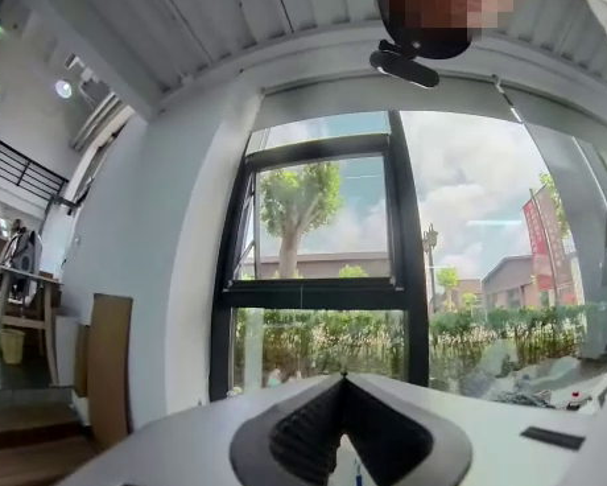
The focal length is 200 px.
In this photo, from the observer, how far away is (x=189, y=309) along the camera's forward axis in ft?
2.548

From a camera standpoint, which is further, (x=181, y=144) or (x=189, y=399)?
(x=181, y=144)

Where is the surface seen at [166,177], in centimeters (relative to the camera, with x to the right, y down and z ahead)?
(-74.8, -37.1, 101.3)

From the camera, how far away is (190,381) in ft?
2.247

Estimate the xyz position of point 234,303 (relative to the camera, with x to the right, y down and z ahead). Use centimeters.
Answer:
(-33.8, 27.8, 91.8)

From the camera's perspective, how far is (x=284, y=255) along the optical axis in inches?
38.87

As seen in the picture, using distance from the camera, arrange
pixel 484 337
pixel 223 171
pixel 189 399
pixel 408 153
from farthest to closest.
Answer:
pixel 223 171 > pixel 408 153 > pixel 189 399 > pixel 484 337

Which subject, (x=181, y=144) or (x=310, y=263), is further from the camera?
(x=181, y=144)

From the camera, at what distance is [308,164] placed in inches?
44.82

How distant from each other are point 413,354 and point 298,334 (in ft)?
1.800

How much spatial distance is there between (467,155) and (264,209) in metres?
1.132

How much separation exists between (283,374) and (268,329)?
0.244 meters

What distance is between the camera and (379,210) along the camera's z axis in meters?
0.890

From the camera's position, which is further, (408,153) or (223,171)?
(223,171)

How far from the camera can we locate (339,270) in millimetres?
857

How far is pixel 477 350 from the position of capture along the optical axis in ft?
1.760

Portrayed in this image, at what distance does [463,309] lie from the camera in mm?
609

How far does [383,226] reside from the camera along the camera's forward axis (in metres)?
0.856

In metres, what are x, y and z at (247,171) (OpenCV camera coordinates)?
(-0.341, -0.435, 1.198)

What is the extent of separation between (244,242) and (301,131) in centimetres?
76.9

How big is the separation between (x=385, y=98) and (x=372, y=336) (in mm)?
1324

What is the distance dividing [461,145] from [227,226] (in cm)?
130.9

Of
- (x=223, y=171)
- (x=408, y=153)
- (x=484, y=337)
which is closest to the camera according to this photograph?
(x=484, y=337)
